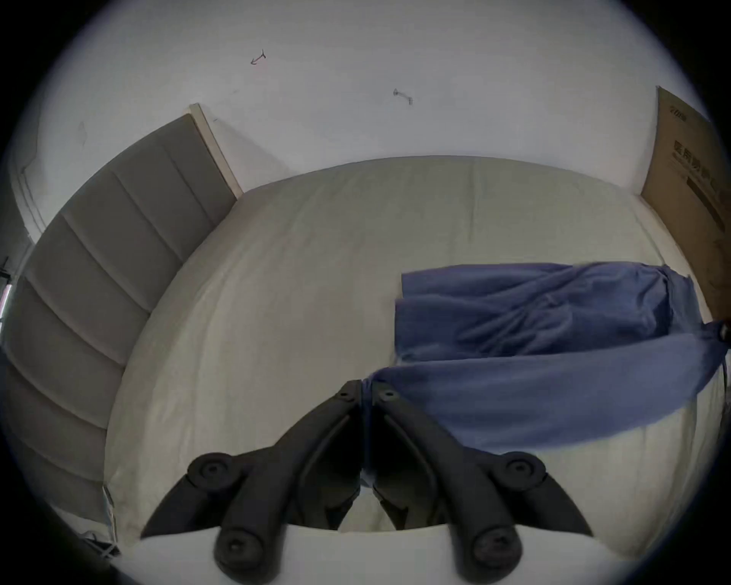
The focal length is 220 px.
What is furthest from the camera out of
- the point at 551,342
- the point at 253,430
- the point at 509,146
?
the point at 509,146

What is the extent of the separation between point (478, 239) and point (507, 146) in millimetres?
414

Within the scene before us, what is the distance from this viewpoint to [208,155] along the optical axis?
1.525 feet

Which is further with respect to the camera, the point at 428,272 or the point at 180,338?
the point at 180,338

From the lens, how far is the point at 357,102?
39.9 cm

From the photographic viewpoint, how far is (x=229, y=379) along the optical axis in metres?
0.204

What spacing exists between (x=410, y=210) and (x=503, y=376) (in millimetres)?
270

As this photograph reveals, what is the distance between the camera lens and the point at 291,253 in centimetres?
31.5

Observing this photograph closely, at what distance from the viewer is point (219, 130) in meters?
0.452

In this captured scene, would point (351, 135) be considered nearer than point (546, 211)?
No

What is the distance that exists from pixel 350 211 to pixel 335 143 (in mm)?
313

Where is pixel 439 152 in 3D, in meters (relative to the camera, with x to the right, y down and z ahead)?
(0.195, -0.374, 0.474)

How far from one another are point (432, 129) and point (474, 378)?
56.4 centimetres

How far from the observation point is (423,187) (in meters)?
0.359

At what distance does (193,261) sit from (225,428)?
42.3cm

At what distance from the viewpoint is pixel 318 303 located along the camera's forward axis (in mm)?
244

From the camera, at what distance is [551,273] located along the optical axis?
18.7 centimetres

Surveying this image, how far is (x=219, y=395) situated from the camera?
19.3 cm

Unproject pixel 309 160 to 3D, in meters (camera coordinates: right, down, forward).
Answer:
(-0.165, -0.393, 0.549)

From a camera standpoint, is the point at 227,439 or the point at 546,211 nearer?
the point at 227,439

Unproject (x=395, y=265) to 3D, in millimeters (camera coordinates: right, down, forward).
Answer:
(35, -33, 255)

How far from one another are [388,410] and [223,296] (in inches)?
12.69

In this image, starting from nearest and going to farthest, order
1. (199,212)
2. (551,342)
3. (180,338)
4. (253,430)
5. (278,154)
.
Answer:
(551,342) → (253,430) → (180,338) → (199,212) → (278,154)
